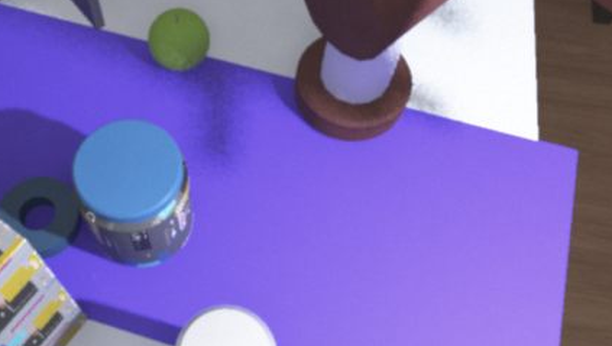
Query: How far is the spot at (164,93) from where the picture was taken? Answer in a sentence.
Result: The distance from the camera to the spot at (164,93) is 0.645m.
Query: Which sits closer to the camera, the spot at (352,104) or the spot at (376,7), in this frame? Answer in a sentence.
Result: Between the spot at (352,104) and the spot at (376,7), the one that comes first in depth is the spot at (376,7).
Query: Distance from camera to the spot at (149,76): does it exceed 1m? Write 1 for yes and 0 for no.
Result: 0
Query: Estimate the distance from the camera to the spot at (128,157). Answer in a sentence.
Result: From the lens, the spot at (128,157) is about 0.490m away.
Query: What is the depth value of the spot at (90,15)? Answer in a sentence.
Result: The camera sees the spot at (90,15) at a depth of 0.510m.
Query: Estimate the distance from the camera to the spot at (110,222). Answer in a sentence.
Result: From the lens, the spot at (110,222) is about 0.483m away.
Query: How far apart, point to point, are the spot at (164,93) and the spot at (352,104)? Answer in a sentence.
Result: The spot at (164,93) and the spot at (352,104) are 0.182m apart.
